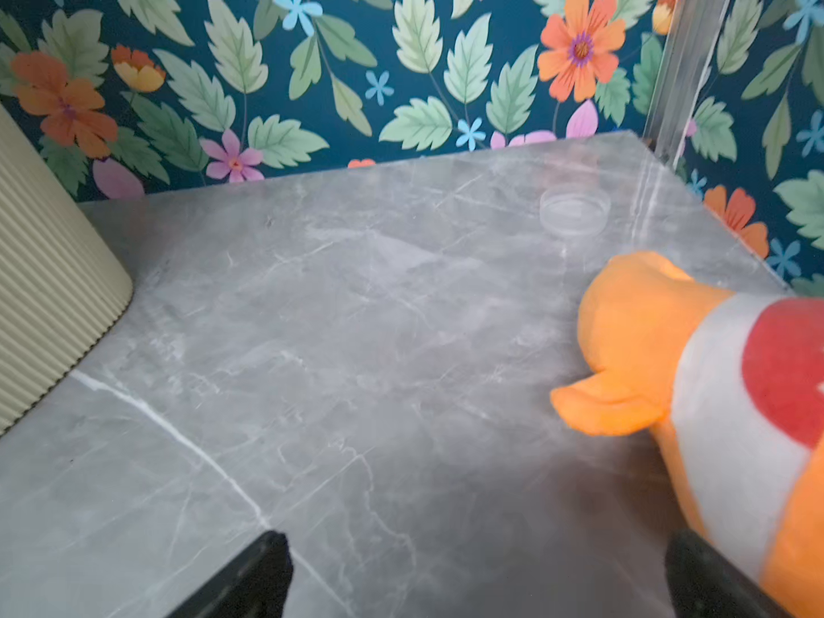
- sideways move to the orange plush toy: 8.8 cm right
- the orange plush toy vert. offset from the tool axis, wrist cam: 1.9 cm up
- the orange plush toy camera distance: 10.6 cm
